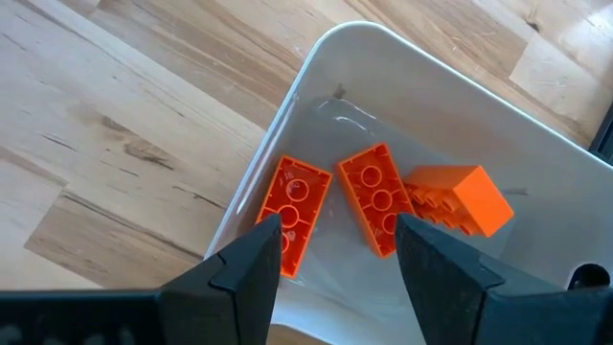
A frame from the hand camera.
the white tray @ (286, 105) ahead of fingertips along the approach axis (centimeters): 3
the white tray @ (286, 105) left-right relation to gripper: left
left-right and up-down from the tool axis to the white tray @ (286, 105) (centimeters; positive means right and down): -2, -4
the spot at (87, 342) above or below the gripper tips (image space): below
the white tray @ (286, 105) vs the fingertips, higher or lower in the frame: higher
